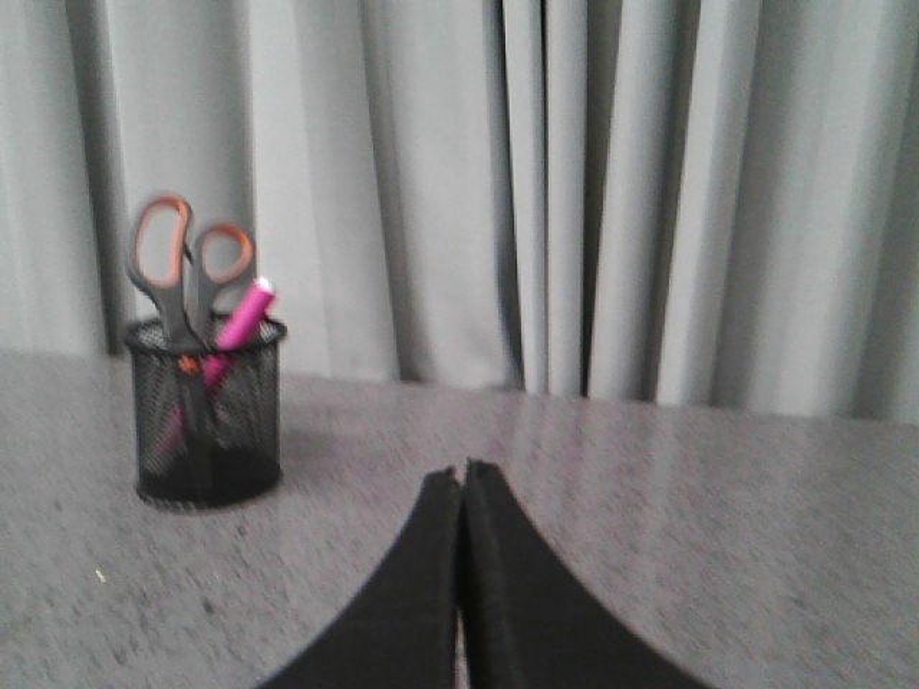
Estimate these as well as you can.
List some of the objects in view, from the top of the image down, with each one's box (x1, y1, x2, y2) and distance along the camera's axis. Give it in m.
1. gray curtain: [0, 0, 919, 422], 0.594 m
2. scissors with orange handle: [128, 195, 254, 500], 0.432 m
3. pink marker: [162, 277, 276, 448], 0.434 m
4. black mesh pen holder: [125, 319, 287, 510], 0.388 m

